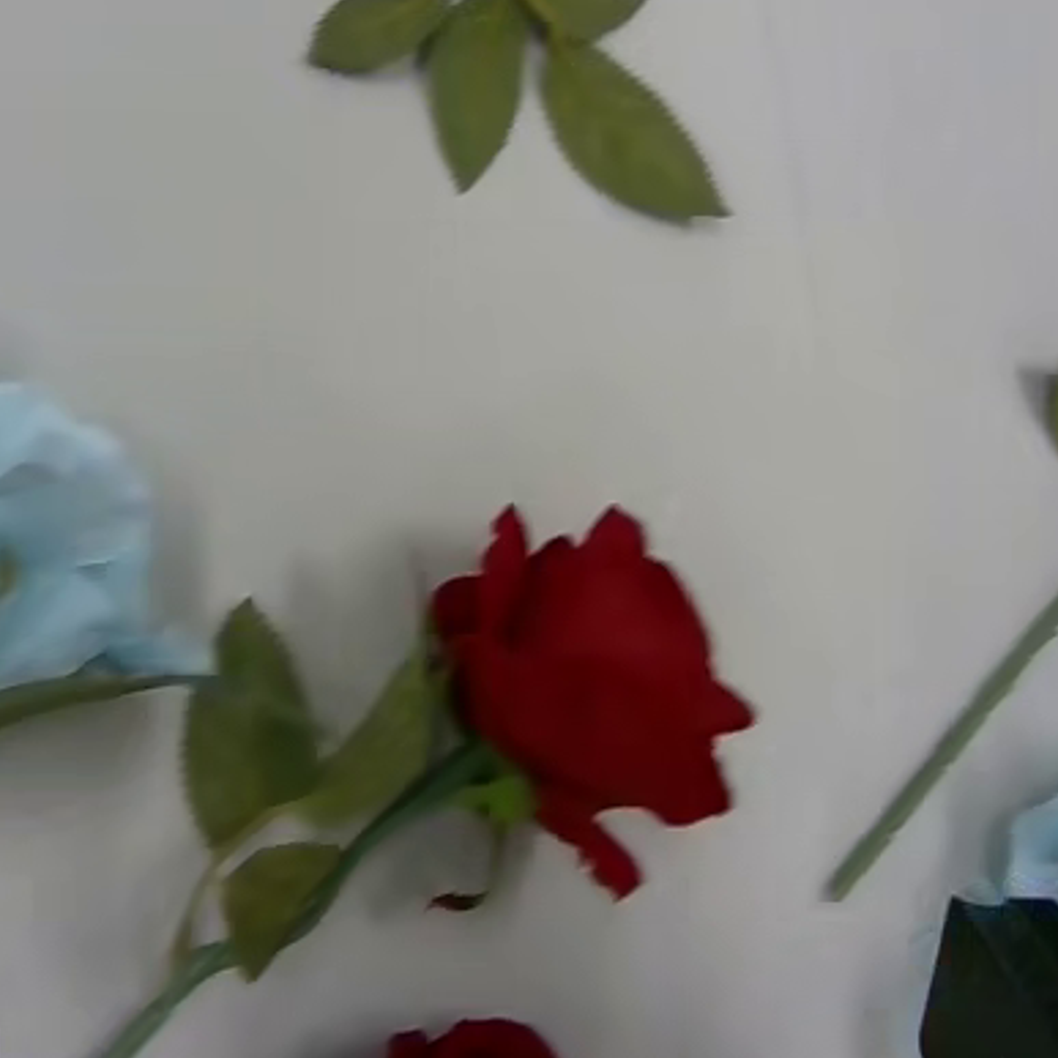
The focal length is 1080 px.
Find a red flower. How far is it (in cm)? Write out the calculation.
Position in the image: (600, 673)
Opposite edges: (492, 545), (699, 819)
Size in pixels = √((699 - 492)² + (819 - 545)²) = 343 px
Physical size ≈ 8.1 cm
Depth = focal length · physical size / size in pixels = 1080 · 8.1 / 343 = 25.5 cm
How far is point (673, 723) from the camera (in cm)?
24.4
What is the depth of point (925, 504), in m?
0.372
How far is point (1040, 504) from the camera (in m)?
0.396
